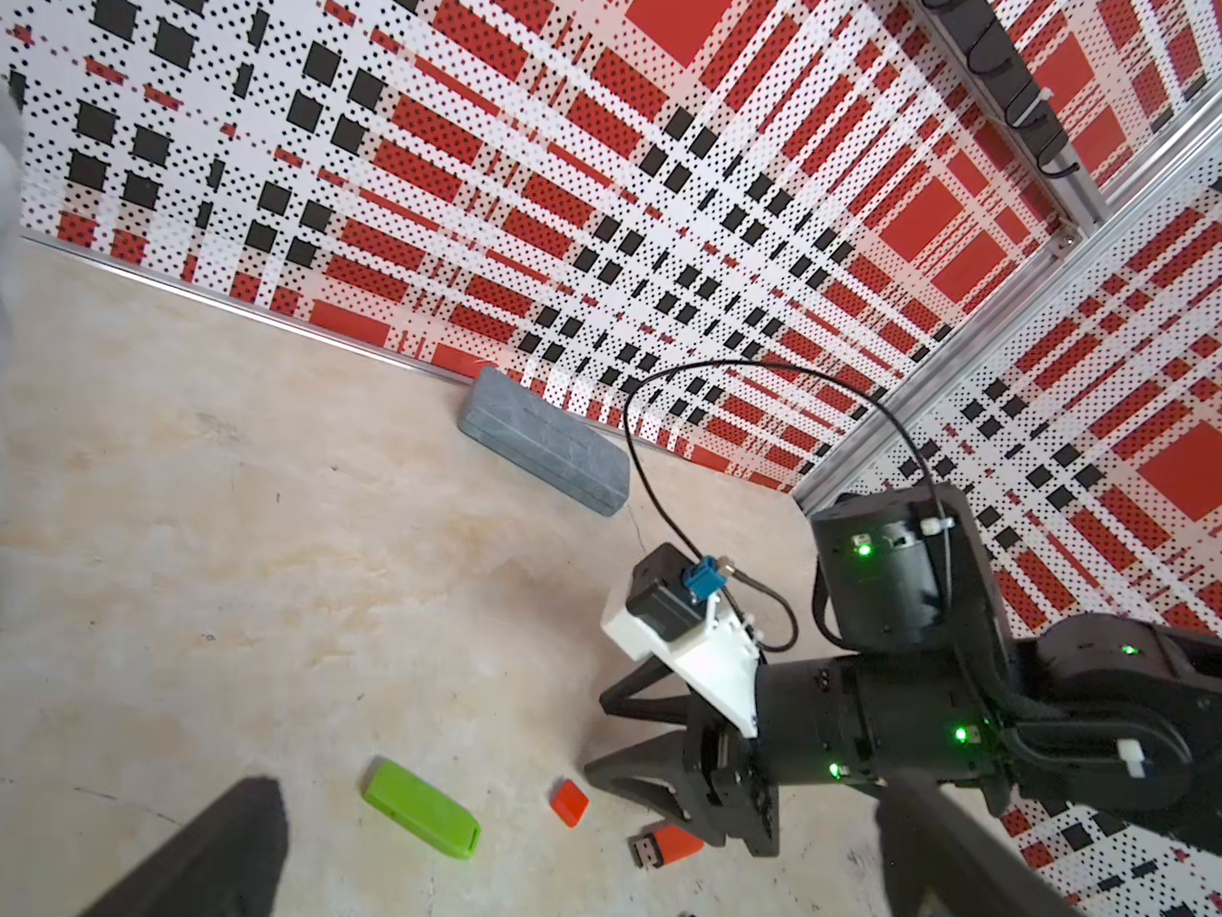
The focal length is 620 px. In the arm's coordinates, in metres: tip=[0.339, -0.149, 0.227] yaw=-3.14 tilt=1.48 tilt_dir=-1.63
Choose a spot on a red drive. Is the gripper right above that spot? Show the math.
Red drive: pixel (669, 844)
Spot straight below the gripper: below the picture
Error right in the picture ~ 0.198 m
Error up in the picture ~ 0.135 m
Picture right, in the arm's axes = (cos(yaw), sin(yaw)) = (cos(-3.14), sin(-3.14)) = (-1.000, -0.002)
Picture up, in the arm's axes = (-sin(yaw), cos(yaw)) = (0.002, -1.000)
Move = error right * picture right + error up * picture up = 0.198 * (-1.000, -0.002) + 0.135 * (0.002, -1.000) = (-0.198, -0.135) m
Goal = tip + move = (0.339, -0.149) + (-0.198, -0.135) = (0.141, -0.284) m
Length of the move = sqrt((-0.198)**2 + (-0.135)**2) = 0.240 m
Lined up (within 0.02 m)? 0.240 >= 0.02, so no
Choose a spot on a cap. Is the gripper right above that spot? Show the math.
Cap: pixel (571, 801)
Spot straight below the gripper: below the picture
Error right in the picture ~ 0.131 m
Error up in the picture ~ 0.139 m
Picture right, in the arm's axes = (cos(yaw), sin(yaw)) = (cos(-3.14), sin(-3.14)) = (-1.000, -0.002)
Picture up, in the arm's axes = (-sin(yaw), cos(yaw)) = (0.002, -1.000)
Move = error right * picture right + error up * picture up = 0.131 * (-1.000, -0.002) + 0.139 * (0.002, -1.000) = (-0.131, -0.139) m
Goal = tip + move = (0.339, -0.149) + (-0.131, -0.139) = (0.208, -0.288) m
Length of the move = sqrt((-0.131)**2 + (-0.139)**2) = 0.191 m
Lined up (within 0.02 m)? 0.191 >= 0.02, so no
